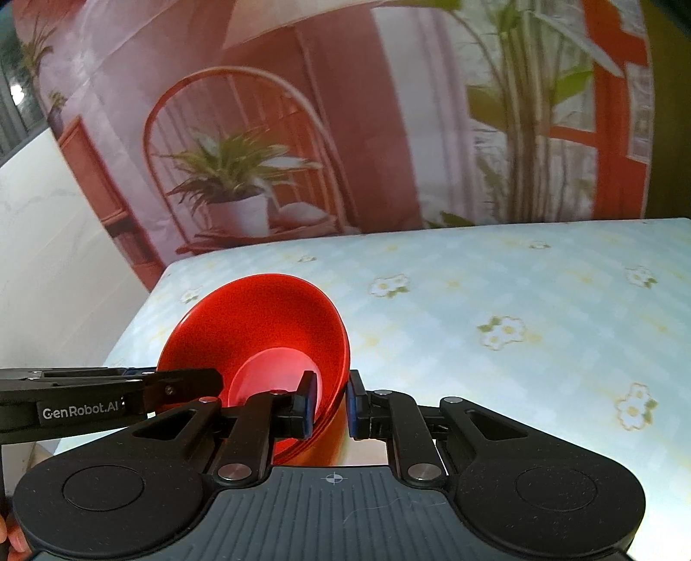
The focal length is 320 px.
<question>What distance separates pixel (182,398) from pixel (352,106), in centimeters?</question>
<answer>Around 41.2 cm.</answer>
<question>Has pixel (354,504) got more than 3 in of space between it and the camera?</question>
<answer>No</answer>
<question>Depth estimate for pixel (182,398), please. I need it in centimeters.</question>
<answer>The camera is 14.2 cm from pixel (182,398).</answer>
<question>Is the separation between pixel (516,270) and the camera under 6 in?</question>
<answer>No</answer>
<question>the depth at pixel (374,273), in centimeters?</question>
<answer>Close to 37.9 cm.</answer>
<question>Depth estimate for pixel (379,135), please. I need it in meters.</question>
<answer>Roughly 0.409 m.</answer>
